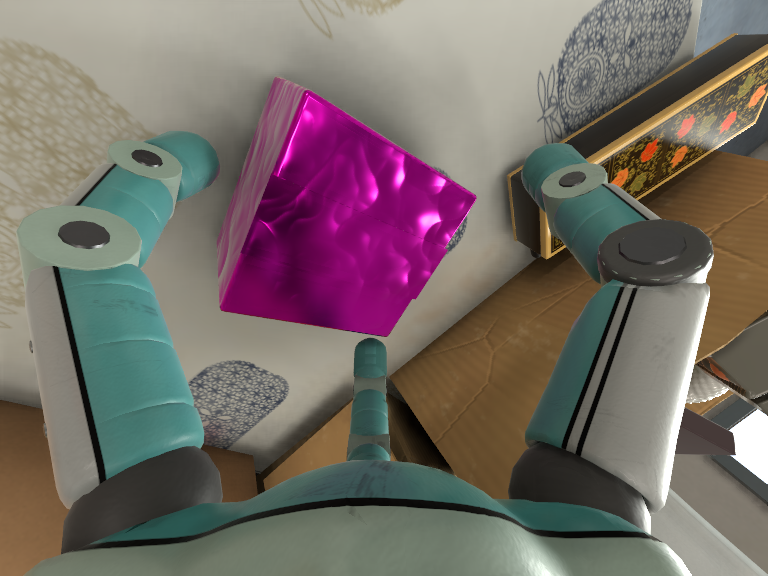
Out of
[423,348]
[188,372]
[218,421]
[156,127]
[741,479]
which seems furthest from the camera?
[741,479]

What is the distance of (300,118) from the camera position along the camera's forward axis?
97 millimetres

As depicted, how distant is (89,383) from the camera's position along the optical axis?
4.7cm

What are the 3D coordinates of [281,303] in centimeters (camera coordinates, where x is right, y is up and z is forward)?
(-4.2, -0.6, 13.2)

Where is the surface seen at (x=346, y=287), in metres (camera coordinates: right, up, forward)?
(-0.017, 0.000, 0.141)

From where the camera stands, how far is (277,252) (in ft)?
0.39

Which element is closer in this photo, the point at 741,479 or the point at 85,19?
the point at 85,19

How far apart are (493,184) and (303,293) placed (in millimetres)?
158

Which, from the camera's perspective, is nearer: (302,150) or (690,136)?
(302,150)

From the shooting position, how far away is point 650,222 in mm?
68

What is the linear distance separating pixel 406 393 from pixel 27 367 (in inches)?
9.38

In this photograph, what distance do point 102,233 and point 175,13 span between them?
10.5 cm

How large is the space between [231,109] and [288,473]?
253 mm

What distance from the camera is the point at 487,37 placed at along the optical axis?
16.5 cm

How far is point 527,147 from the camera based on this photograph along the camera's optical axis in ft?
0.70

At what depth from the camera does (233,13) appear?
12.2cm

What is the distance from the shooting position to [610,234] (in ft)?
0.23

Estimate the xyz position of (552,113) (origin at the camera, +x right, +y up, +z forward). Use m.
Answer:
(0.110, 0.113, 0.208)

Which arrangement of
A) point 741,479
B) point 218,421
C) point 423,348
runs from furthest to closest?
point 741,479
point 423,348
point 218,421

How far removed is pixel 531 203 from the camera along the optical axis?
0.20 meters

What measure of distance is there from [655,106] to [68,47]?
294 millimetres

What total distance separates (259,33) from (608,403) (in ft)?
0.55

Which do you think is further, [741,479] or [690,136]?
[741,479]
